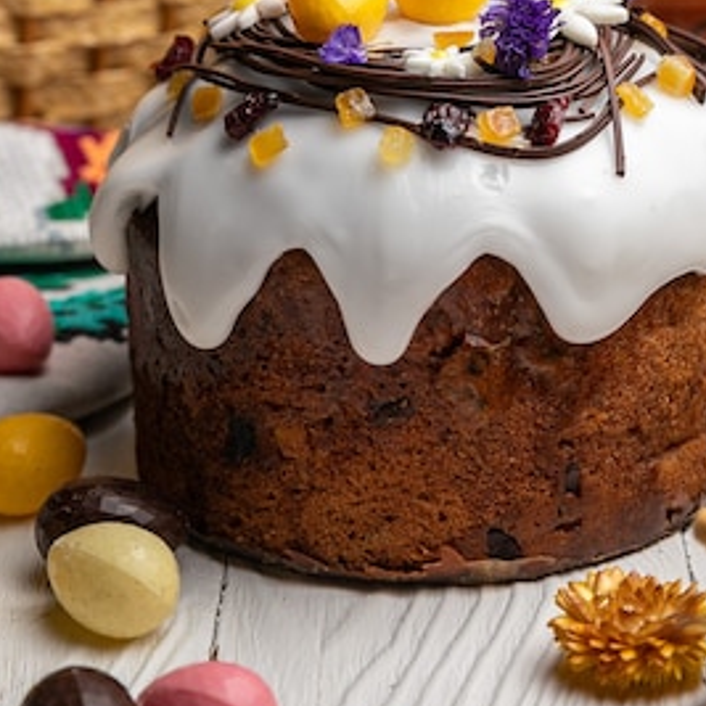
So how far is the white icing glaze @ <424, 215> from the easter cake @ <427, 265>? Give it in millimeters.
11 mm
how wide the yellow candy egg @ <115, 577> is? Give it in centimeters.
2.3 cm
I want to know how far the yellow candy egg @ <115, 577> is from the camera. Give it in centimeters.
69.7 cm
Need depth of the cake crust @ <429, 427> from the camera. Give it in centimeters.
71.8 cm
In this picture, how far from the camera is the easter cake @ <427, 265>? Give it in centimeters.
70.5 cm
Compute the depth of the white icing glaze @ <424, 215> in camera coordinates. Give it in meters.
0.706 m
